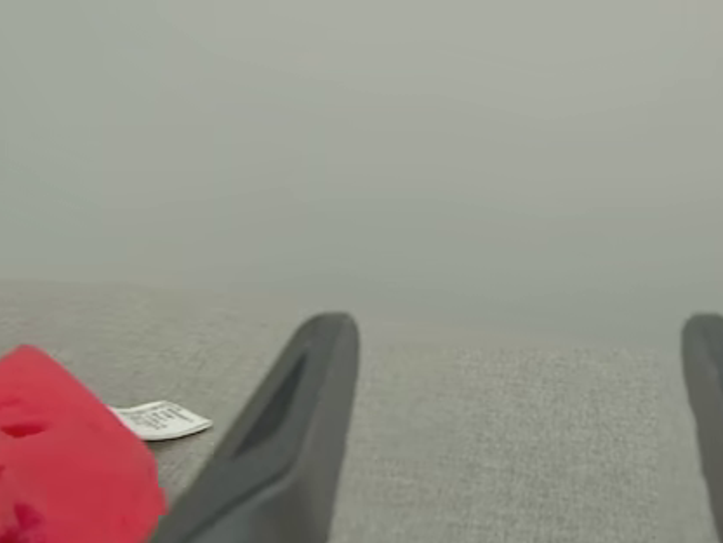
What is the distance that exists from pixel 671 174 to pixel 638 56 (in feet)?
0.294

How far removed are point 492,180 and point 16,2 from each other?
1.209ft

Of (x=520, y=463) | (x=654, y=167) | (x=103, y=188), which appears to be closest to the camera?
(x=520, y=463)

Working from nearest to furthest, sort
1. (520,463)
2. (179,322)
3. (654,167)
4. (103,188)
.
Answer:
(520,463) < (179,322) < (654,167) < (103,188)

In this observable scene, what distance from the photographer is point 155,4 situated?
648 mm

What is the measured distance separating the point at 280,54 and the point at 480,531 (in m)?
0.458

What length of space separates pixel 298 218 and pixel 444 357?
1.172ft

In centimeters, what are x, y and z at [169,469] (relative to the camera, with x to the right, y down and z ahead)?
(-5.9, 6.3, 28.7)

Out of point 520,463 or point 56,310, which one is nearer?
point 520,463

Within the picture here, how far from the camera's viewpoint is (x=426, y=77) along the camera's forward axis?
612 millimetres

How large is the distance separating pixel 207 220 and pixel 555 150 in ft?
0.936

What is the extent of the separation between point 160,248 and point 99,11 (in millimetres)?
188

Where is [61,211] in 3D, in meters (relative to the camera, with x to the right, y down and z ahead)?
(-0.237, -0.048, 0.755)

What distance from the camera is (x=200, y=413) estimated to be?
31.6 cm

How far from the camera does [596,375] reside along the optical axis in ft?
1.114

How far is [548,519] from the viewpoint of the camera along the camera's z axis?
256 millimetres

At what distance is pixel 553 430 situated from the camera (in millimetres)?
302

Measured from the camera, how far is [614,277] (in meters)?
0.637

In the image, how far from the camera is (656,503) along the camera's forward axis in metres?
0.259

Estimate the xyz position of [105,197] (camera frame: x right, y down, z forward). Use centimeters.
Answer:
(-19.9, -5.9, 73.6)

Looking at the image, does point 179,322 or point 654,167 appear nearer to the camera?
point 179,322

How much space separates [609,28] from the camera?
0.558 m
